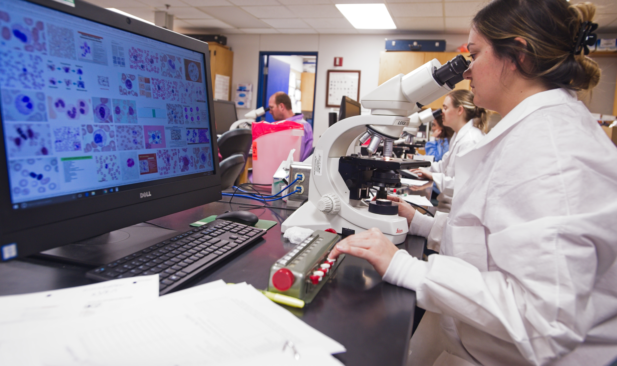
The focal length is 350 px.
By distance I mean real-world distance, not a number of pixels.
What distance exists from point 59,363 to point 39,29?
1.52ft

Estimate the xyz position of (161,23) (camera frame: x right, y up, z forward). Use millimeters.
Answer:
(-2095, 2278, 5066)

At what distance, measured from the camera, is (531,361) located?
0.57 m

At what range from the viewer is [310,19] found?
188 inches

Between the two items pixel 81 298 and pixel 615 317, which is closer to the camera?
pixel 81 298

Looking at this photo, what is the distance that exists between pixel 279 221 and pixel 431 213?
63 centimetres

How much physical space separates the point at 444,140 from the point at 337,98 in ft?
7.02

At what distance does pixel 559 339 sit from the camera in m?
0.55

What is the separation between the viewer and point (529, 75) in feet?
2.58

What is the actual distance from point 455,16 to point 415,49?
0.62 m

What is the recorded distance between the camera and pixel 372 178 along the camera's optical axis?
0.97 m

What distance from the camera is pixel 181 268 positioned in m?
0.59

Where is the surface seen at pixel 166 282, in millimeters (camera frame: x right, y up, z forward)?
(-218, -153, 544)

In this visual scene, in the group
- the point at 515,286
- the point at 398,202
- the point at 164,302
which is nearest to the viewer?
the point at 164,302

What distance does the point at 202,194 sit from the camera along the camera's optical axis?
0.88m

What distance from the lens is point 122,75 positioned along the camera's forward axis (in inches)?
25.9

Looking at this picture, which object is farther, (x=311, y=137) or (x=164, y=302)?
(x=311, y=137)

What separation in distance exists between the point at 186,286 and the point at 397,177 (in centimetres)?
59

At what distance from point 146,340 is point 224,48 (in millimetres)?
5965

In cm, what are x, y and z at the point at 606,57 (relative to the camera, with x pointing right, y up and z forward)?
(359, 151, 428)

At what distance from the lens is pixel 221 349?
1.33 feet

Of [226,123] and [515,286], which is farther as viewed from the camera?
[226,123]

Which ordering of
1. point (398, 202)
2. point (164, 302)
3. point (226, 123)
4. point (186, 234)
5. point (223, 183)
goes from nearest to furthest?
point (164, 302) < point (186, 234) < point (398, 202) < point (223, 183) < point (226, 123)
